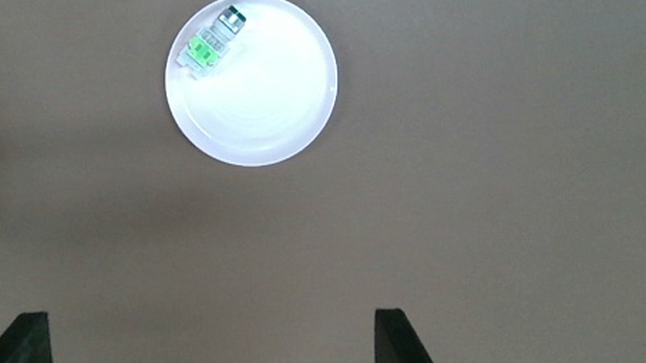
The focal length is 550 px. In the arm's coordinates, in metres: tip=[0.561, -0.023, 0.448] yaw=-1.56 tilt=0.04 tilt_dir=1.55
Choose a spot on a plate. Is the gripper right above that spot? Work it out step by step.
Plate: pixel (261, 110)
Spot straight below the gripper: (252, 128)
Gap right in the picture: about 0.010 m
Gap up in the picture: about 0.019 m
Picture right, in the arm's axes = (cos(yaw), sin(yaw)) = (cos(-1.56), sin(-1.56)) = (0.011, -1.000)
Picture up, in the arm's axes = (-sin(yaw), cos(yaw)) = (1.000, 0.011)
Move = gap right * picture right + gap up * picture up = 0.010 * (0.011, -1.000) + 0.019 * (1.000, 0.011) = (0.019, -0.010) m
New position = tip + move = (0.561, -0.023) + (0.019, -0.010) = (0.580, -0.033) m
Length of the move = sqrt(0.019^2 + (-0.010)^2) = 0.021 m
Lined up (within 0.02 m)? 0.021 >= 0.02, so no
